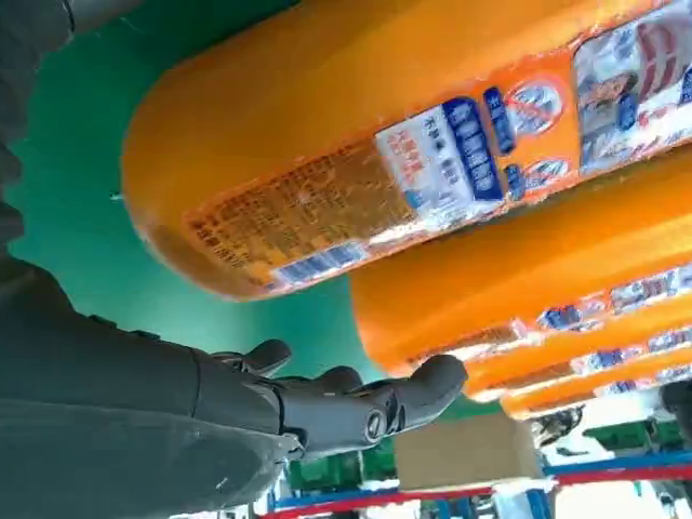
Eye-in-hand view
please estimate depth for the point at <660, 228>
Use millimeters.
Around 200 millimeters.
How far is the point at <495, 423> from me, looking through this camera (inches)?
That's 31.3 inches.
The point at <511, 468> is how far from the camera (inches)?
29.9 inches from the camera.
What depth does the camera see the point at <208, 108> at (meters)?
Depth: 0.129 meters.
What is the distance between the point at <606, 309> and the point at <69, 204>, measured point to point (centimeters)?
Roughly 25.6 centimeters.
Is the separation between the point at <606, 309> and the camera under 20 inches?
yes
